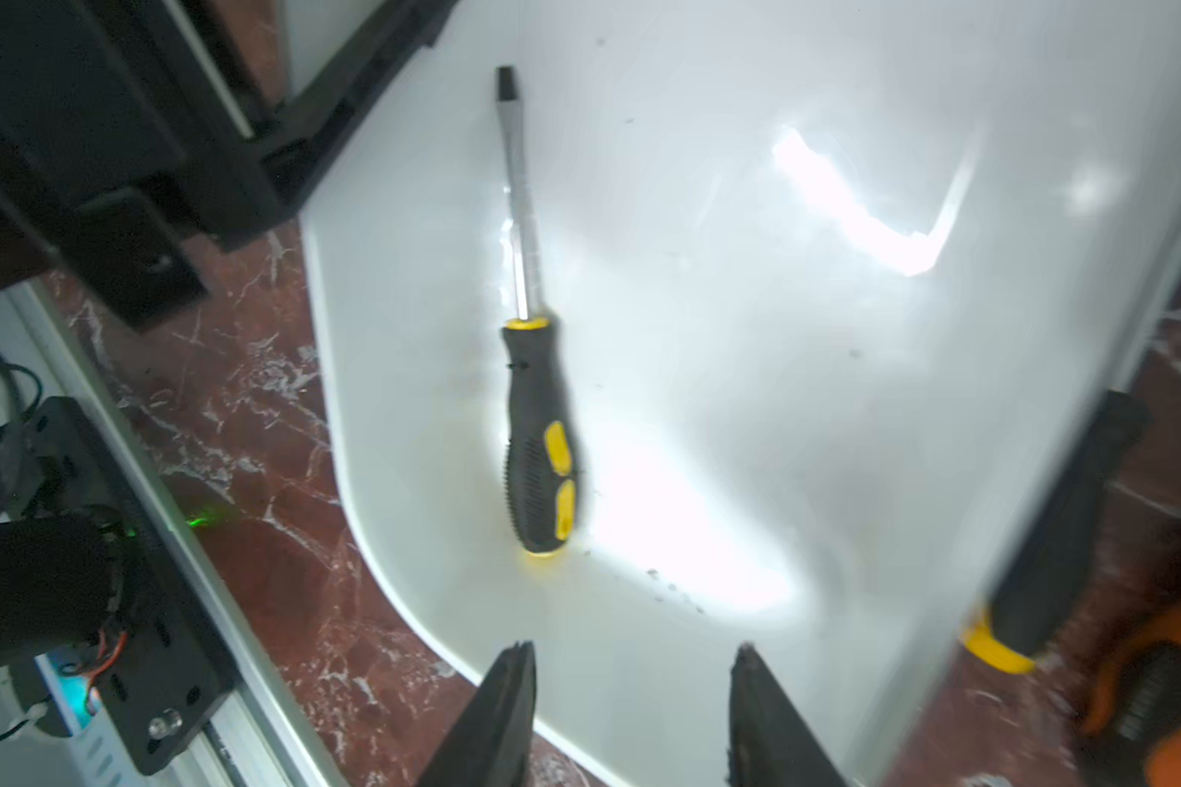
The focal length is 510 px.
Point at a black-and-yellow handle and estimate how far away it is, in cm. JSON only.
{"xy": [1058, 534], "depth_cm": 15.6}
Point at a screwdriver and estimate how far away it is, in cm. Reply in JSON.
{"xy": [538, 425], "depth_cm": 17.7}
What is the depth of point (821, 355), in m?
0.152
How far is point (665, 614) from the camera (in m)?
0.183
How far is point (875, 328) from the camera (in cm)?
14.6
